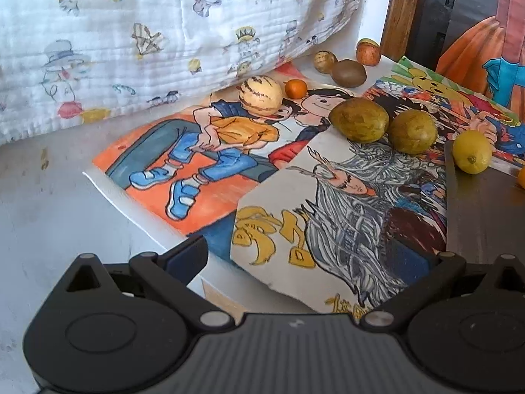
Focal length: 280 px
Question: To reach the reddish fruit seen at <368, 53>, does the metal tray seen at <495, 210> need to go left or right, judging by the image?
Answer: Left.

Question: If the robot picked up the kiwi seen at <347, 72> and carried it to the yellow lemon seen at <471, 152>, would that object end up farther from the camera or closer to it than where it started?
Answer: Closer.

Question: Is the striped pale melon seen at <259, 95> skinnier than 0.9 in? (yes/no)
Answer: No.

